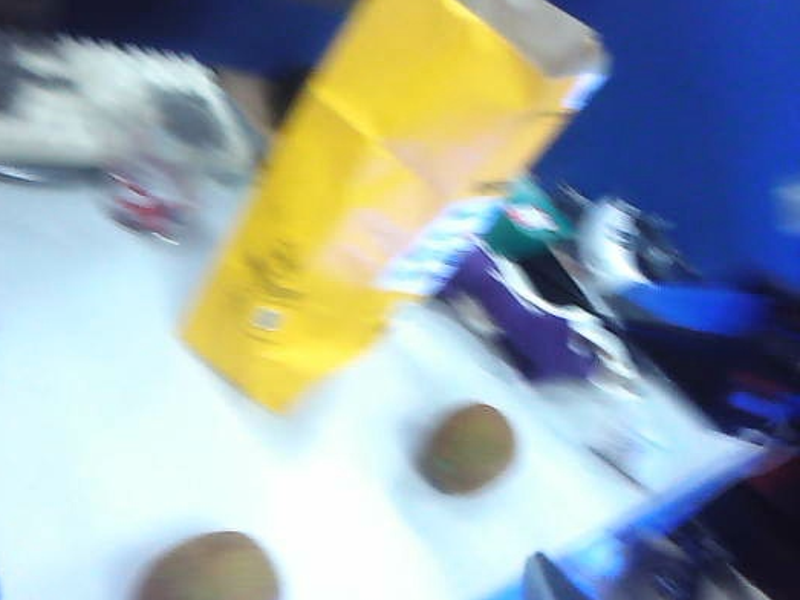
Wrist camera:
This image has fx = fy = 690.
Robot, how far forward along the gripper's pointing direction is the kiwifruit @ (464, 447) from your fingertips? Answer in a sentence.
Moving straight along its axis, the tool tip reaches the level of the kiwifruit @ (464, 447) after 11.0 inches.
Is the bag @ (387, 175) at a distance of less than 20 inches from the tips of the gripper fingers? Answer yes or no.
Yes
Tell me whether the kiwifruit @ (464, 447) is left or right of the end effector. Answer in a sentence.
Relative to my fingers, the kiwifruit @ (464, 447) is on my right.
